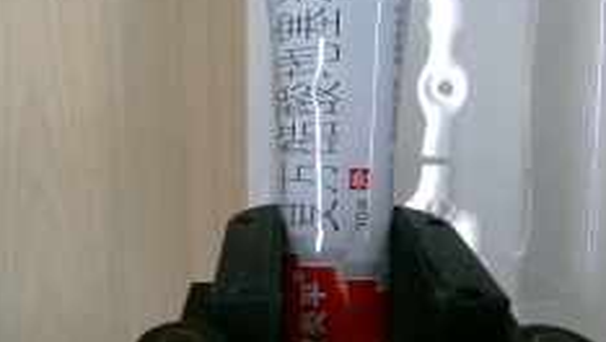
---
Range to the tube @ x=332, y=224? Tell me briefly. The depth of the tube @ x=332, y=224 is 94 mm.
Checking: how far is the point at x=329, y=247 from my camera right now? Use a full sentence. The point at x=329, y=247 appears at a camera distance of 94 mm.
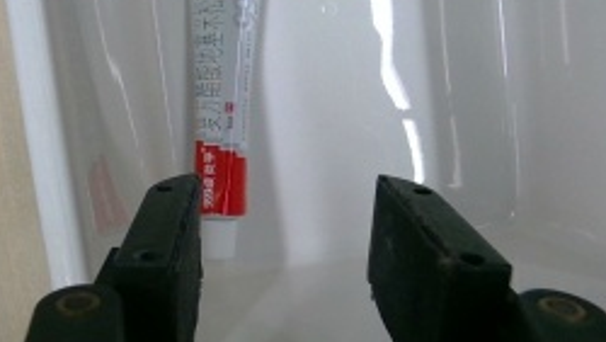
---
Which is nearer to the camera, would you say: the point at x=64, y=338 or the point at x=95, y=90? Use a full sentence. Checking the point at x=64, y=338 against the point at x=95, y=90, the one with less depth is the point at x=64, y=338.
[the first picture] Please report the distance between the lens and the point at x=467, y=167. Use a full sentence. The distance from the camera to the point at x=467, y=167 comes out to 272 mm.
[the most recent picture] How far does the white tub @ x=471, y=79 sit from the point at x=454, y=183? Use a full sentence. The distance of the point at x=454, y=183 from the white tub @ x=471, y=79 is about 47 mm.
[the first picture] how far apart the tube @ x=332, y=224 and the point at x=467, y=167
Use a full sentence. Taking depth into account, the tube @ x=332, y=224 and the point at x=467, y=167 are 193 mm apart.
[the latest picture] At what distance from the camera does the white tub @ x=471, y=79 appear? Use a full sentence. The distance from the camera to the white tub @ x=471, y=79 is 245 mm.
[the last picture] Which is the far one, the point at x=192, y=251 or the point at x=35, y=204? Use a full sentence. Of the two, the point at x=192, y=251 and the point at x=35, y=204, the farther is the point at x=35, y=204.
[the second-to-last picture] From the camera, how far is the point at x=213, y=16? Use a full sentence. From the lens, the point at x=213, y=16 is about 257 mm away.
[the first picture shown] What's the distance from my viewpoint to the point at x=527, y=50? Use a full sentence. The point at x=527, y=50 appears at a camera distance of 273 mm.
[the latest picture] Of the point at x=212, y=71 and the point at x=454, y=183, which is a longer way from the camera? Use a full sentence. Checking the point at x=212, y=71 against the point at x=454, y=183, the farther from the camera turns out to be the point at x=454, y=183.
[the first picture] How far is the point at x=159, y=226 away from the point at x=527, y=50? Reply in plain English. Straight-line distance, the point at x=159, y=226 to the point at x=527, y=50: 191 mm.
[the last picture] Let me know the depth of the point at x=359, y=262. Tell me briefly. The camera depth at the point at x=359, y=262 is 242 mm.
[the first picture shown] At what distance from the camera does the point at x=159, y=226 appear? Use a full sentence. The range from the camera to the point at x=159, y=226 is 257 mm.
